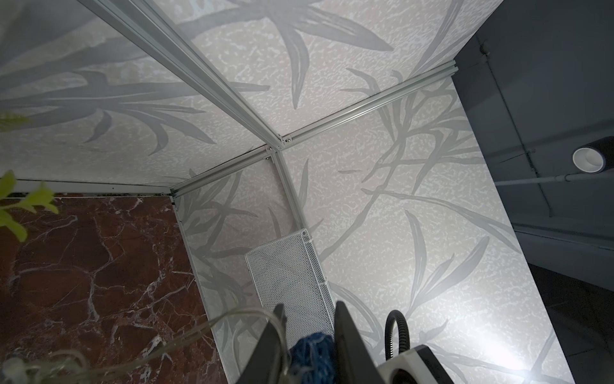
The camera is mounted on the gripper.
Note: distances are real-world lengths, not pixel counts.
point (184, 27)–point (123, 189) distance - 48.1 centimetres
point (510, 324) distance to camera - 62.1 centimetres
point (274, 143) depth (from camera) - 63.0 centimetres
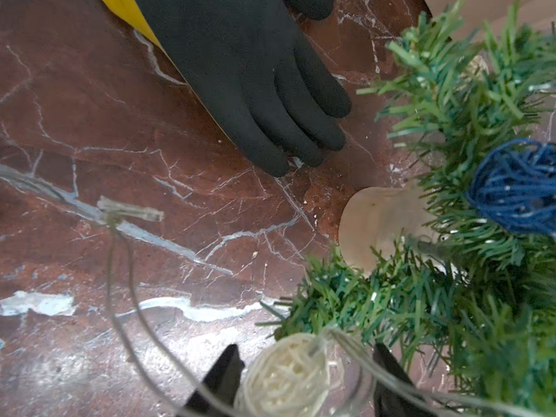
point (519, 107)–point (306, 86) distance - 14.0 centimetres
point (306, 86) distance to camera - 20.5 centimetres
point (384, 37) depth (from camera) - 25.9 centimetres
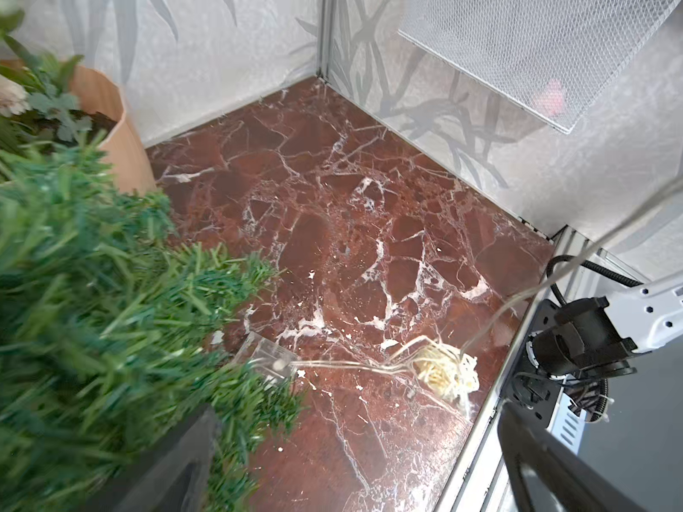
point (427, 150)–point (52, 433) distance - 78.4 centimetres
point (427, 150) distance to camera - 74.3 centimetres
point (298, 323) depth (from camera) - 42.9 centimetres
